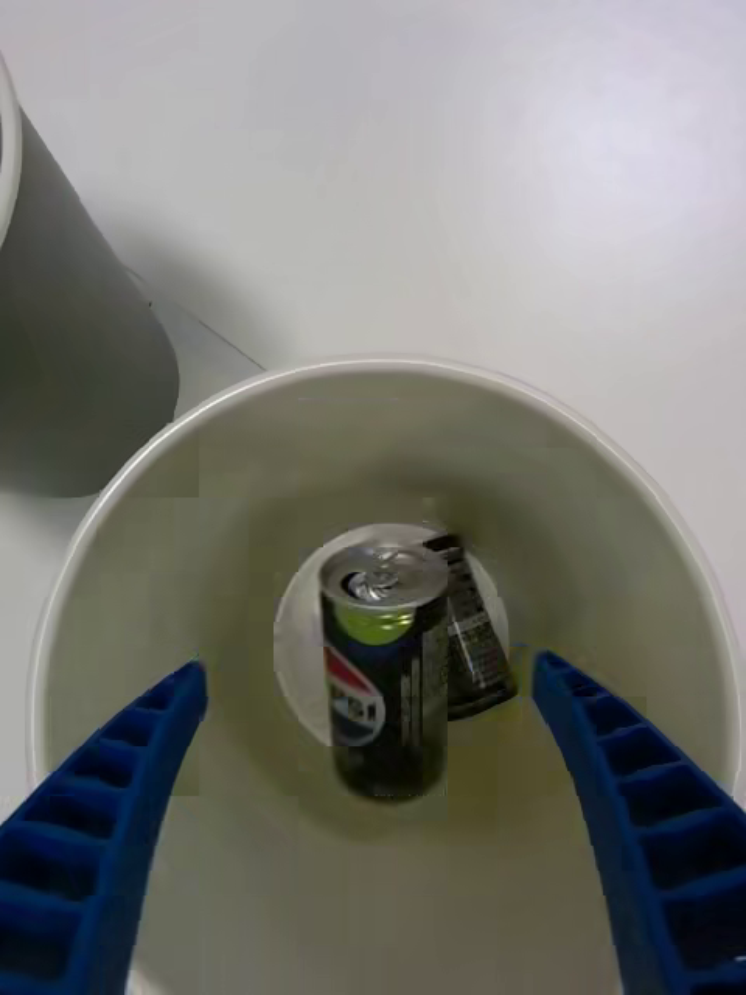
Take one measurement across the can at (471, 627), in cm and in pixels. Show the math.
Real size ≈ 9.6 cm
Endpoints: (460, 541), (483, 709)
Apparent size = √((483 - 460)² + (709 - 541)²) = 170 px
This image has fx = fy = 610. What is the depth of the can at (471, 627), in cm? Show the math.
Depth = focal length · real size / apparent size = 610 · 9.6 / 170 = 34.4 cm
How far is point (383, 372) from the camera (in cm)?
18.9
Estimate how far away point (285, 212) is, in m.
0.453
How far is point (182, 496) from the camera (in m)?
0.214
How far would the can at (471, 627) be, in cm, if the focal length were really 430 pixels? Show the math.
Depth = focal length · real size / apparent size = 430 · 9.6 / 170 = 24.3 cm
